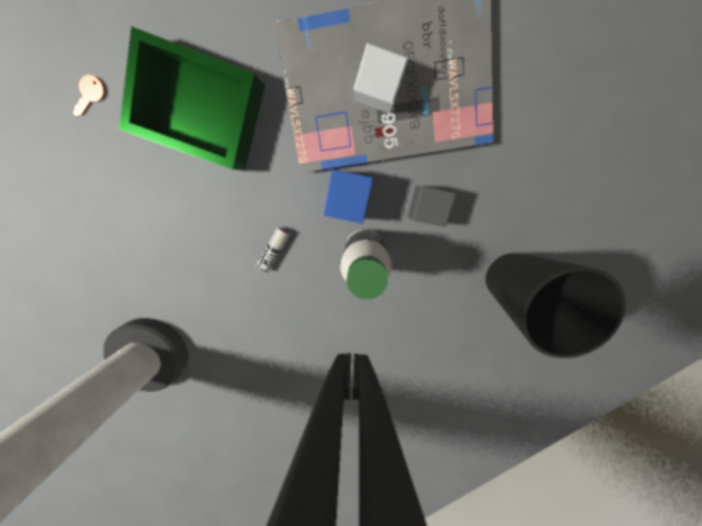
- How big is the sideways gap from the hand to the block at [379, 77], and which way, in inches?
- 0.7 inches to the right to line up with the block at [379, 77].
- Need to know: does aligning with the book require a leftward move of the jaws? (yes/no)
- No.
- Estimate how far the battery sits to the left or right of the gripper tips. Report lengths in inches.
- 3.3 inches to the left, approximately.
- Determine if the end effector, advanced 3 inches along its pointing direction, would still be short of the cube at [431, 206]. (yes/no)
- Yes.
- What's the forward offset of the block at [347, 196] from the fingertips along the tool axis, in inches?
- Estimated 5.2 inches.
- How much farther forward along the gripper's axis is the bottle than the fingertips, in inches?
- 2.7 inches ahead.
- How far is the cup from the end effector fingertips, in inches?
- Looks like 9.3 inches.
